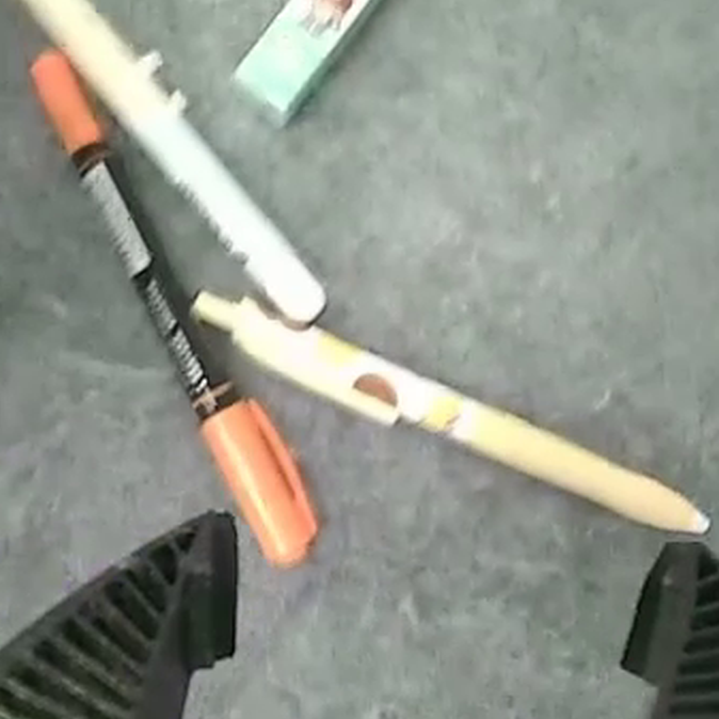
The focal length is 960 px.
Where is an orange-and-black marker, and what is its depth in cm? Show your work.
Pixel: (250, 453)
Edge pixels: (42, 56), (304, 557)
Size in pixels = sqrt((304 - 42)^2 + (557 - 56)^2) = 565 px
Actual size: about 14.5 cm
Depth = focal length * actual size / size in pixels = 960 * 14.5 / 565 = 24.6 cm
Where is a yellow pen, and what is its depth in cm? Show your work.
Pixel: (331, 368)
Edge pixels: (195, 307), (702, 532)
Size in pixels = sqrt((702 - 195)^2 + (532 - 307)^2) = 555 px
Actual size: about 14.6 cm
Depth = focal length * actual size / size in pixels = 960 * 14.6 / 555 = 25.3 cm
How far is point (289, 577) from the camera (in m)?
0.25
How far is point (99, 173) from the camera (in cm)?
24.8
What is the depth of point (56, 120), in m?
0.25
